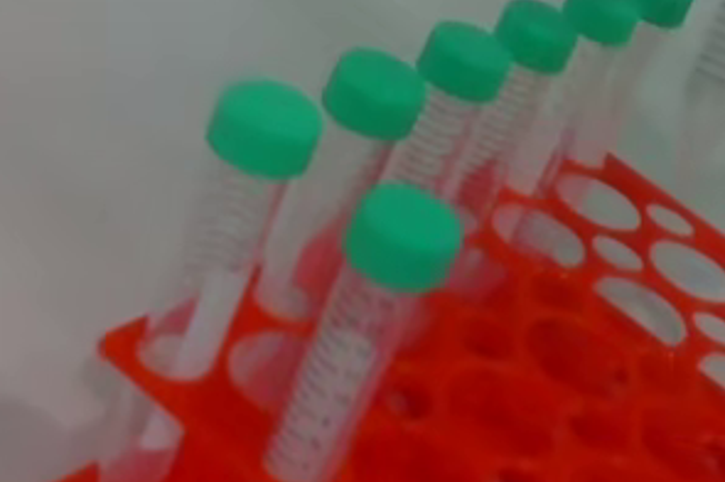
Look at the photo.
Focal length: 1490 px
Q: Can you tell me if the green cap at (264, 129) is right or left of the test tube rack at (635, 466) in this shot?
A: left
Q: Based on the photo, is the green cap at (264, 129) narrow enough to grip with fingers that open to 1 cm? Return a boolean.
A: false
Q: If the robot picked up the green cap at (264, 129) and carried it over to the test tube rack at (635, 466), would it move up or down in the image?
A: down
